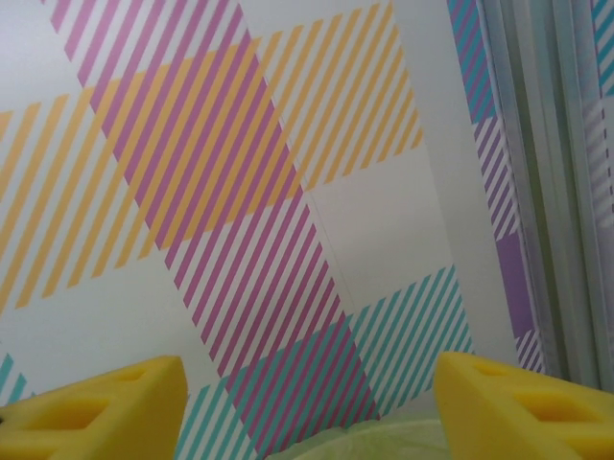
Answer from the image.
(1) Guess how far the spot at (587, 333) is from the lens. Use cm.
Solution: That's 27.8 centimeters.
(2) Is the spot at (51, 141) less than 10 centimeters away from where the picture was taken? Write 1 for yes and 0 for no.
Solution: 0
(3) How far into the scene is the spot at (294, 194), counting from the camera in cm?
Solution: About 22.2 centimeters from the camera.
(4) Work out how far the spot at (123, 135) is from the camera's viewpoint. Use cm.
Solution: Depth: 18.9 centimeters.
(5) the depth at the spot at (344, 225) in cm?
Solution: Maybe 23.6 centimeters.
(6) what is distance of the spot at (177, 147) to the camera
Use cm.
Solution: Its depth is about 19.8 centimeters.
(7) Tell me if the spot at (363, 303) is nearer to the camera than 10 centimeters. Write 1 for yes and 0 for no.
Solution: 0
